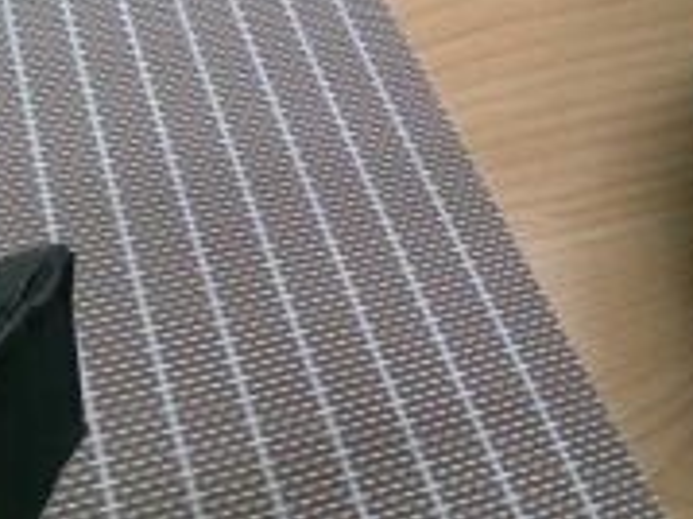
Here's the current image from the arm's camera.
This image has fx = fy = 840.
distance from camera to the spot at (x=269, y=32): 7.7 in
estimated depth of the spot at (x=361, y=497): 5.5 in
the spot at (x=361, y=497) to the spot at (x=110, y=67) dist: 4.2 in
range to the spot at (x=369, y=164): 7.1 in
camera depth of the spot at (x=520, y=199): 7.2 in
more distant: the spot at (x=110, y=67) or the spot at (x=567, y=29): The spot at (x=567, y=29)
